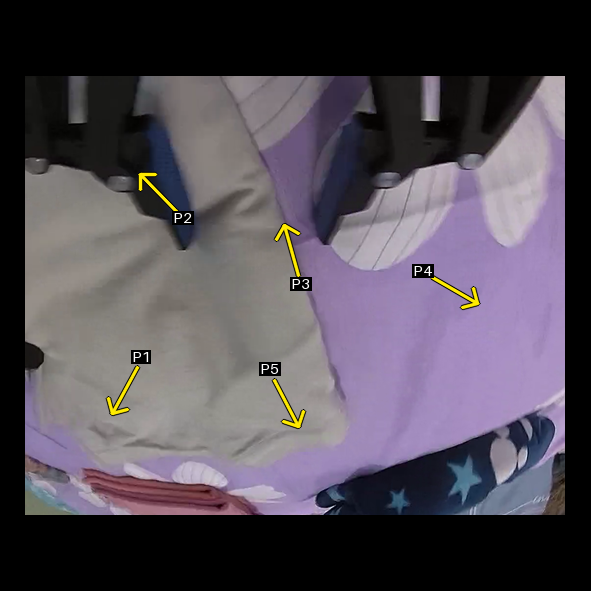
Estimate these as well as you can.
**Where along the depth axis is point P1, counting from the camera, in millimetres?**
177 mm

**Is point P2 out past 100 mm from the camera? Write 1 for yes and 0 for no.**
0

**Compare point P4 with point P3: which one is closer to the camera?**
Point P3

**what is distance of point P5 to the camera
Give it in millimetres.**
181 mm

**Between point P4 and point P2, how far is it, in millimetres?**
168 mm

